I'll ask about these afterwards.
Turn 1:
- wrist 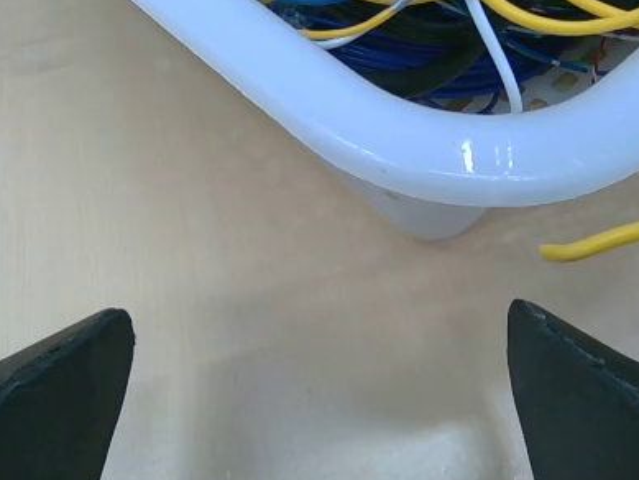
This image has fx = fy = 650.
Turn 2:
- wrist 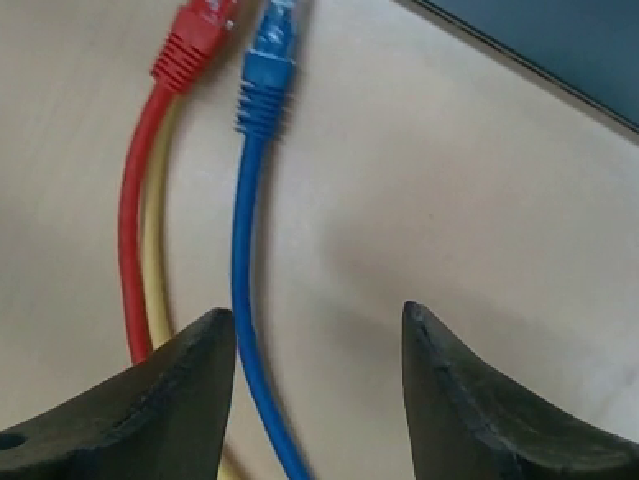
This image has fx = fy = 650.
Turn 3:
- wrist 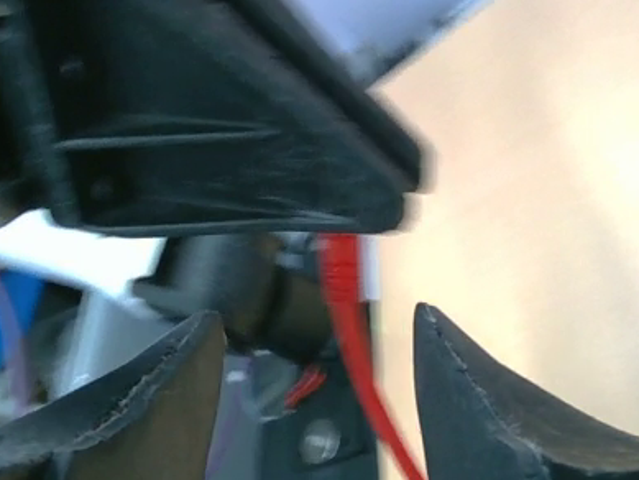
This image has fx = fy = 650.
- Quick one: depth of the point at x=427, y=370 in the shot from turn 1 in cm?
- That's 18.2 centimeters.
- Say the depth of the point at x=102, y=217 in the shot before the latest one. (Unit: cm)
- Around 20.9 centimeters.
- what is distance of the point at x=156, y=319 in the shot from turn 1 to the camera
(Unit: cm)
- About 19.5 centimeters.
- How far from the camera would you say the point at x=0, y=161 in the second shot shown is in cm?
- It's about 21.4 centimeters away.
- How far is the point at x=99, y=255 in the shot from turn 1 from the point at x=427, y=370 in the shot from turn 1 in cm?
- That's roughly 10.7 centimeters.
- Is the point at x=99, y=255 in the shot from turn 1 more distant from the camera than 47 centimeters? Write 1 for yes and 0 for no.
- 0
